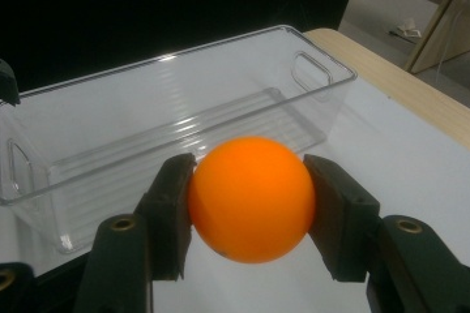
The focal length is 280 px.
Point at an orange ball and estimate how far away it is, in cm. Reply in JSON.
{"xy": [251, 187], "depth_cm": 7.2}
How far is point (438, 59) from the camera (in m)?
1.54
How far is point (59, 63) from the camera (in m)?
1.04
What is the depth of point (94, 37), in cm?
104.1
